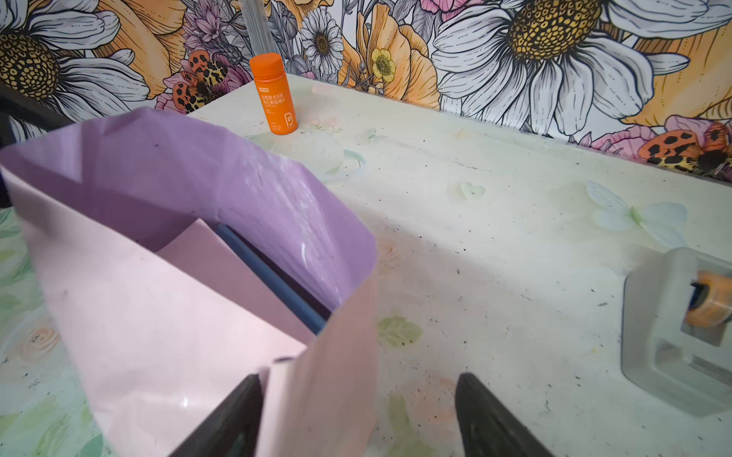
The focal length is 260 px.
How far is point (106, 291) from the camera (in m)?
0.115
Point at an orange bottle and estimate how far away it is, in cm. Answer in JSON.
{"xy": [268, 67], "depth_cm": 39.9}
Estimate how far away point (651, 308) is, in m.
0.215
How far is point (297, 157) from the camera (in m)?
0.430
